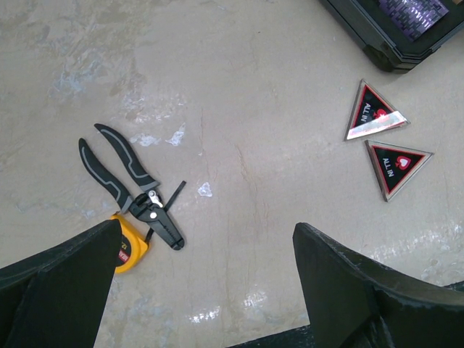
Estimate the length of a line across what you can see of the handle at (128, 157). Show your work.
Physical size: about 9.7 cm
Endpoints: (104, 124), (152, 189)
Apparent size = sqrt((152 - 104)^2 + (189 - 124)^2) = 81 px
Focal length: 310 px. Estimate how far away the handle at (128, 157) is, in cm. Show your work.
Distance = focal length * physical size / apparent size = 310 * 9.7 / 81 = 37.1 cm
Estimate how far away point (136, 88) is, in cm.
37.5
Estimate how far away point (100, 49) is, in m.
0.381
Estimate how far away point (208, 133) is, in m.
0.365
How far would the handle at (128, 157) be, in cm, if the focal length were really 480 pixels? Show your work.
Distance = focal length * physical size / apparent size = 480 * 9.7 / 81 = 57.5 cm
